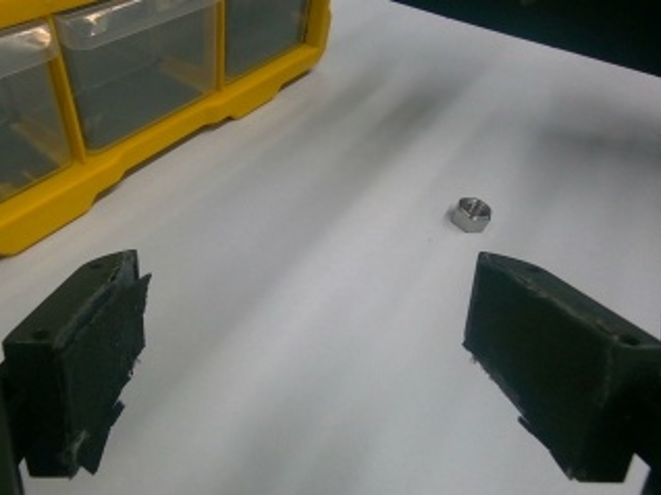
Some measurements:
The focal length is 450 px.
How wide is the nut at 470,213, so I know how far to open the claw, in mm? about 22 mm
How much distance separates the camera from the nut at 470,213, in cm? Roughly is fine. about 29 cm
